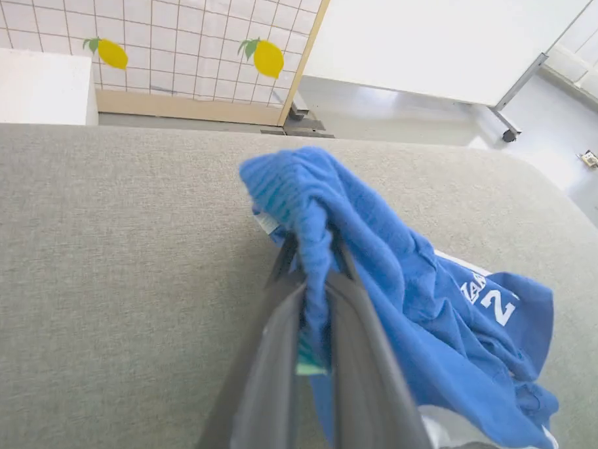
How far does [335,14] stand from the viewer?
0.870 meters

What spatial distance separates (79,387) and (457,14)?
50.66 inches

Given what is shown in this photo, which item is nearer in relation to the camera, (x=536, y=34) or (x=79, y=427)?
(x=79, y=427)

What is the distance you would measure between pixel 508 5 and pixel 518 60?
0.311 metres

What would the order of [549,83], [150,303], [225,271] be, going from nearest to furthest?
[150,303]
[225,271]
[549,83]

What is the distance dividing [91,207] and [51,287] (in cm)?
6.1

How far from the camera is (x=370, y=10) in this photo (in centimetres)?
88.9

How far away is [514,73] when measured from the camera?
1.309 meters

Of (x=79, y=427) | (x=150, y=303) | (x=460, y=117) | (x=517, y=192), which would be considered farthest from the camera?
(x=460, y=117)

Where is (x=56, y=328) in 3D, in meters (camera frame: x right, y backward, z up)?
(-0.129, -0.170, -0.055)

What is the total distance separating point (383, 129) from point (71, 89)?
954 millimetres

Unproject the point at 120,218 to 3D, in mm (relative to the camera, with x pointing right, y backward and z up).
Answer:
(-123, -220, 4)

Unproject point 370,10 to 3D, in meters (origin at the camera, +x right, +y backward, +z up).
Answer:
(0.205, -0.889, 0.621)

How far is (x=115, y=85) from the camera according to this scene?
67.7cm

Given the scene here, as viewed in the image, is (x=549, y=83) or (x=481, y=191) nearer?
(x=481, y=191)

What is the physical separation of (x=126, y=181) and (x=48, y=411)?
153 millimetres

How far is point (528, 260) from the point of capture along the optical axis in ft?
1.168

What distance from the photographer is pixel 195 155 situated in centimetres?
28.4

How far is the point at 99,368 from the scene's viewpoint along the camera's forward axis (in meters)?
0.166

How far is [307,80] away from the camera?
1124 millimetres

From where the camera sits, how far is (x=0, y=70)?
52.4cm

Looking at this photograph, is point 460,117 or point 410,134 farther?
point 460,117

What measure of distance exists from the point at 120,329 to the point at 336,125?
3.272 feet
